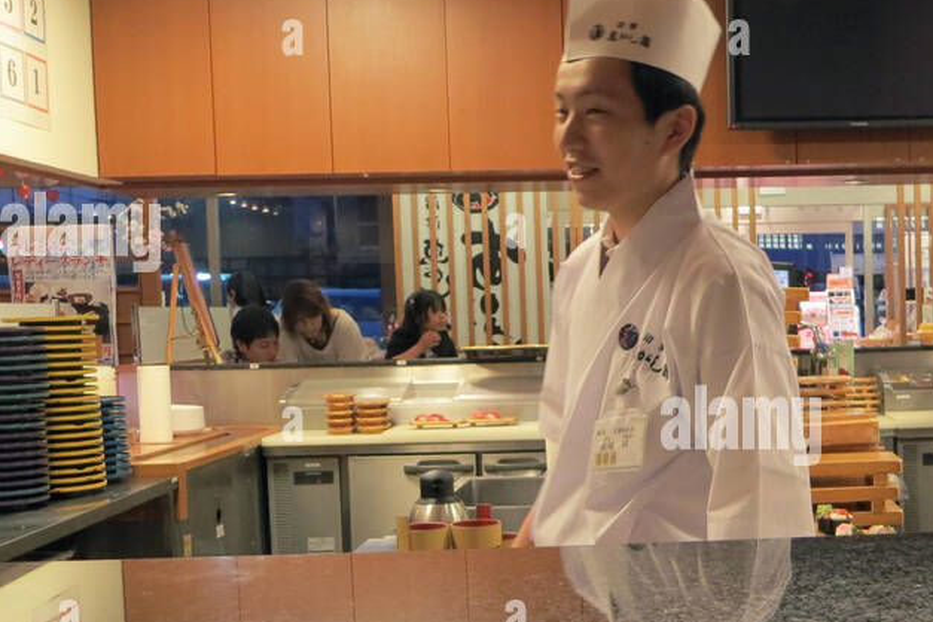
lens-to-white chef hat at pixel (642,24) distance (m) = 2.7
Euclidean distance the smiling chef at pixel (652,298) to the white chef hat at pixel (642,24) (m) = 0.4
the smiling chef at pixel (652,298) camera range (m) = 2.7
